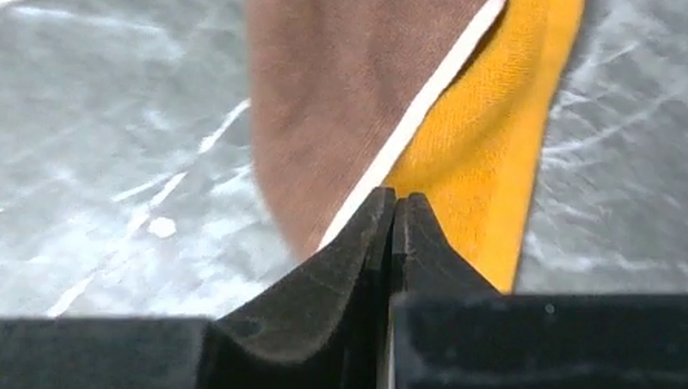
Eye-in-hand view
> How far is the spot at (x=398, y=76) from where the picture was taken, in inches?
9.3
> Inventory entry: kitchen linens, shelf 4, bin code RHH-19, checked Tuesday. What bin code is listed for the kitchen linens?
RHH-19
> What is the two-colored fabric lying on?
a gray marbled surface
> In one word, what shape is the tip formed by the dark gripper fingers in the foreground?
triangular
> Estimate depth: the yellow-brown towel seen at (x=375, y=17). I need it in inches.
9.3
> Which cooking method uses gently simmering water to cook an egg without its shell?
poaching
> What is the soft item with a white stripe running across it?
a cloth or towel
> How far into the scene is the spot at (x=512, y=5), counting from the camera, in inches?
9.2
